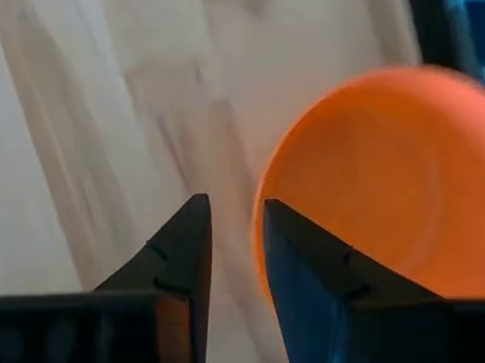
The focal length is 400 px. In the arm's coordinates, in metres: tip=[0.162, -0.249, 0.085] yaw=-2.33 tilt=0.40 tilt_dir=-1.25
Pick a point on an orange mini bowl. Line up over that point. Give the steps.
Orange mini bowl: pixel (400, 181)
Going straight down, the gripper lands at: (193, 185)
Error right in the image ≈ 0.104 m
Error up in the image ≈ 0.001 m
Image right, in the arm's axes = (cos(yaw), sin(yaw)) = (cos(-2.33), sin(-2.33)) = (-0.688, -0.725)
Image up, in the arm's axes = (-sin(yaw), cos(yaw)) = (0.725, -0.688)
Move = error right × image right + error up × image up = 0.104 × (-0.688, -0.725) + 0.001 × (0.725, -0.688) = (-0.071, -0.076) m
Goal = tip + move = (0.162, -0.249) + (-0.071, -0.076) = (0.091, -0.325) m
Length of the move = √((-0.071)² + (-0.076)²) = 0.104 m
Already lined up (within 0.02 m)? 0.104 ≥ 0.02, so no
